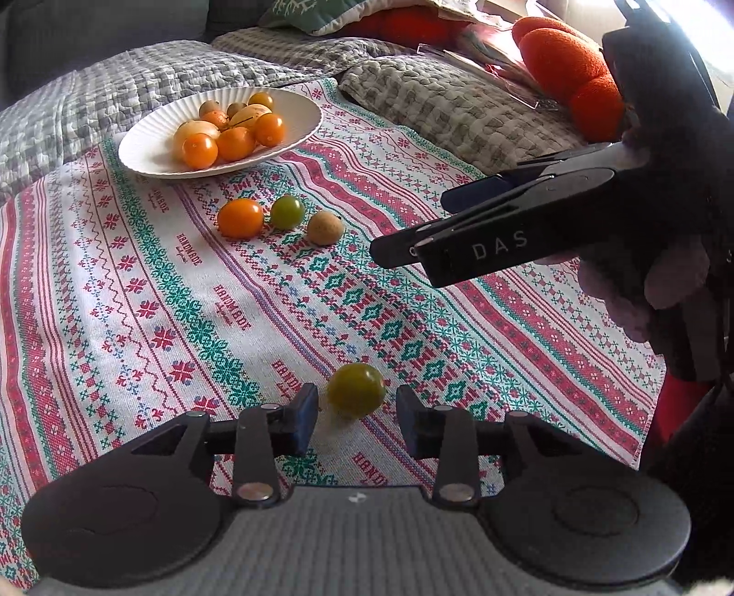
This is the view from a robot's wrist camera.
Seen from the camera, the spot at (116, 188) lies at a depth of 25 cm.
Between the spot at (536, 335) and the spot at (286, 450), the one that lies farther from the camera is the spot at (536, 335).
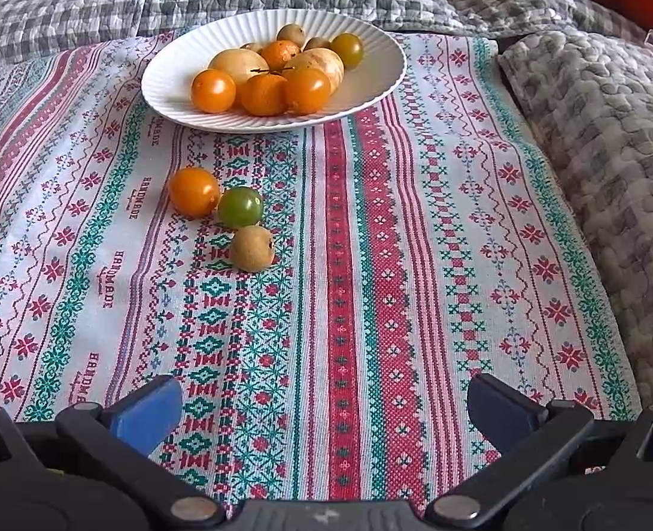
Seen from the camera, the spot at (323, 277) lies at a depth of 25 cm.
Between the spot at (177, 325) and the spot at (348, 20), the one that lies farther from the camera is the spot at (348, 20).
